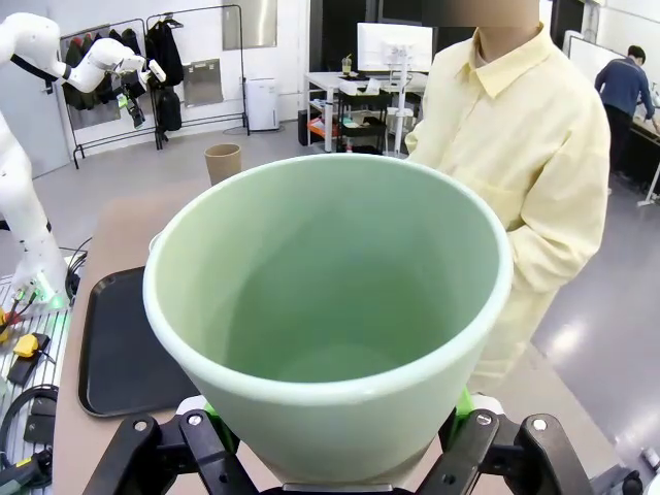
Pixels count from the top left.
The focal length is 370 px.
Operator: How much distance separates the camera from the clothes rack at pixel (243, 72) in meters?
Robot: 3.75
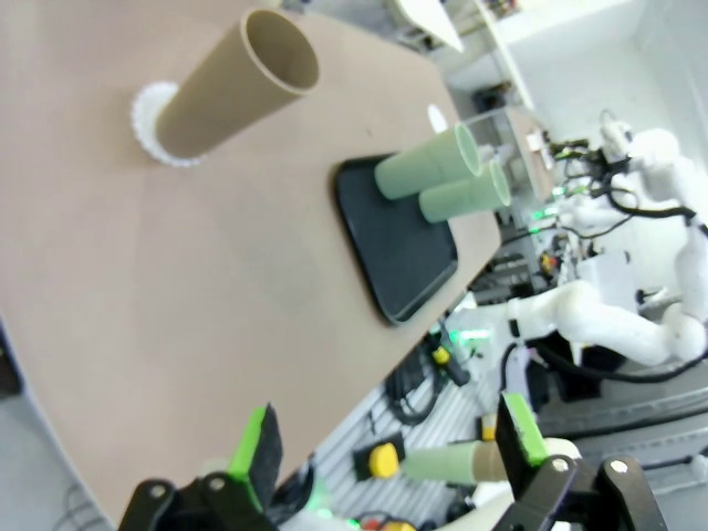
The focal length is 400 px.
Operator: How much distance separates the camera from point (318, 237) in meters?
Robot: 0.57
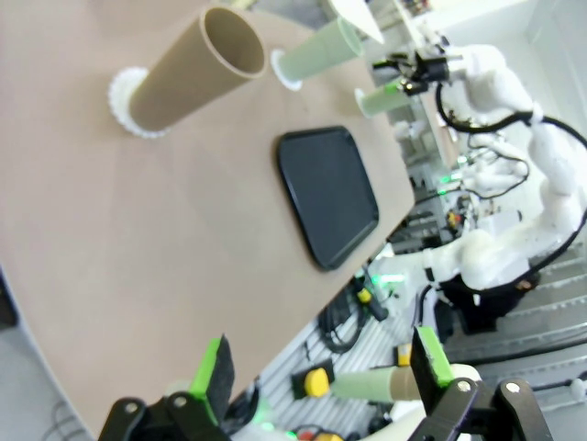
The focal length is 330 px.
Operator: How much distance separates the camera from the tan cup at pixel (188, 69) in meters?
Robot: 0.28
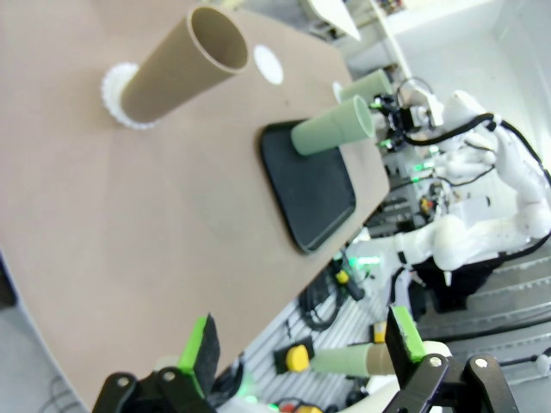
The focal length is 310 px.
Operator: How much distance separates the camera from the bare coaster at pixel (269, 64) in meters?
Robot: 0.66
